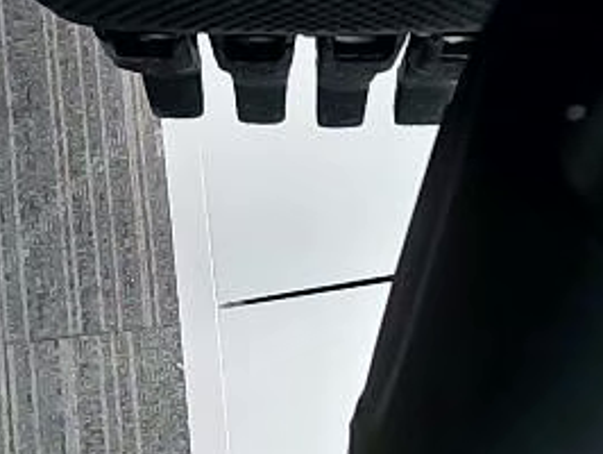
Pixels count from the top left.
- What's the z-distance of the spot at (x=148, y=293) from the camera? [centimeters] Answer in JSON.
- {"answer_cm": 64}
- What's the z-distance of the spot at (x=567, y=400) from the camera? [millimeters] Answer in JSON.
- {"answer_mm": 45}
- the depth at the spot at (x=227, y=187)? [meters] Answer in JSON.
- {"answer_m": 0.54}
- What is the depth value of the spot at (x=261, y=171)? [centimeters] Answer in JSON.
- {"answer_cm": 49}
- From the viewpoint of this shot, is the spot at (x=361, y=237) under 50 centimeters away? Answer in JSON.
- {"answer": true}
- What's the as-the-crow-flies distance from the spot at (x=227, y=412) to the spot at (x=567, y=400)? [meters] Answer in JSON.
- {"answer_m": 0.53}
